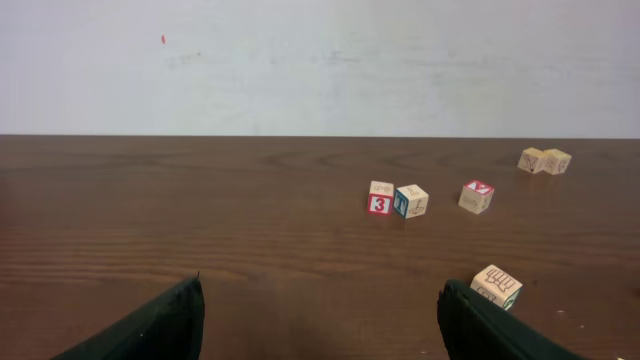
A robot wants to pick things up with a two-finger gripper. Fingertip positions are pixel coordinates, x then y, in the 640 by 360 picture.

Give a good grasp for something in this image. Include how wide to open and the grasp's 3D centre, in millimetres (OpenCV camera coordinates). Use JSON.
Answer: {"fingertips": [[454, 192], [495, 213]], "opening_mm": 60, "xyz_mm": [202, 28, 430]}

